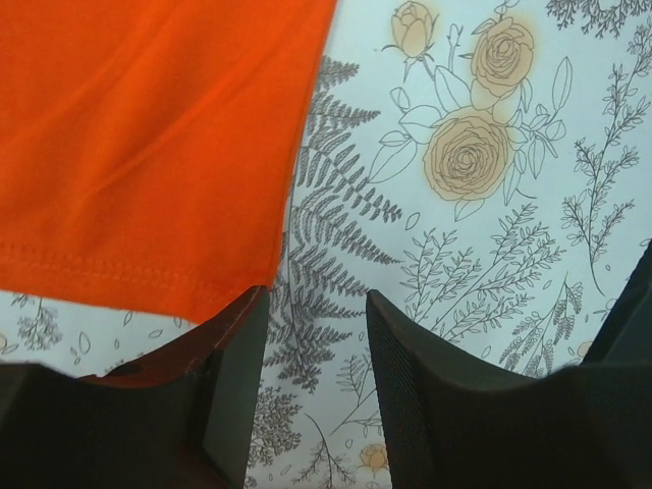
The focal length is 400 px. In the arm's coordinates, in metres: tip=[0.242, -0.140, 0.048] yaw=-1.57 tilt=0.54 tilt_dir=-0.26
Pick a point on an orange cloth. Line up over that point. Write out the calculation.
Orange cloth: pixel (153, 114)
Where the gripper would land: (304, 262)
Offset right in the picture ≈ -0.056 m
Offset up in the picture ≈ 0.063 m
Picture right, in the arm's axes = (cos(yaw), sin(yaw)) = (cos(-1.57), sin(-1.57)) = (0.001, -1.000)
Picture up, in the arm's axes = (-sin(yaw), cos(yaw)) = (1.000, 0.001)
Move = offset right · picture right + offset up · picture up = -0.056 · (0.001, -1.000) + 0.063 · (1.000, 0.001) = (0.063, 0.056) m
Target = tip + move = (0.242, -0.140) + (0.063, 0.056) = (0.305, -0.084) m
Distance to move = √(0.063² + 0.056²) = 0.084 m
Lined up before the move (within 0.02 m)? 0.084 ≥ 0.02, so no
